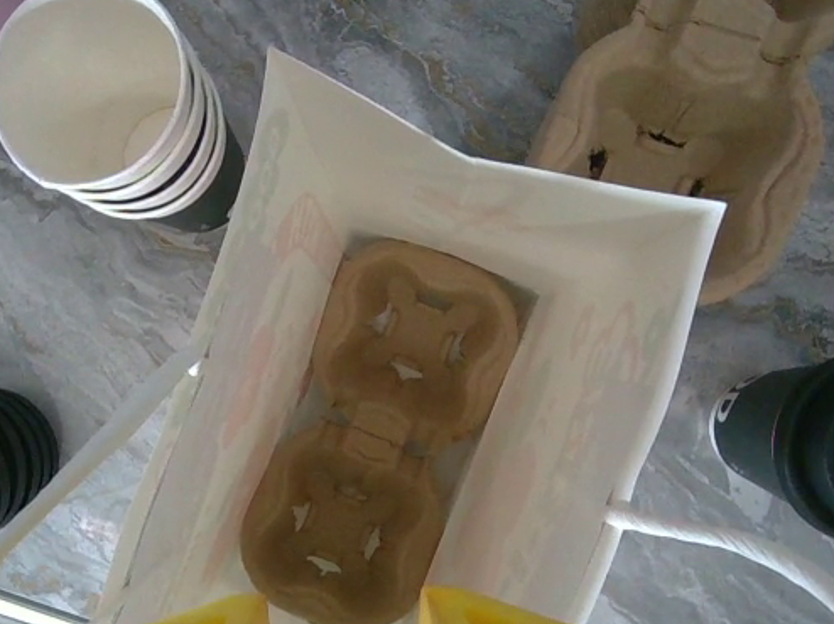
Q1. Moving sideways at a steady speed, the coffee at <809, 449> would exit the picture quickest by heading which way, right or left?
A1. right

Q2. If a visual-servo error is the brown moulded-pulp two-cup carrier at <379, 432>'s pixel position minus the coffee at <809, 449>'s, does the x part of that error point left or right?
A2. left

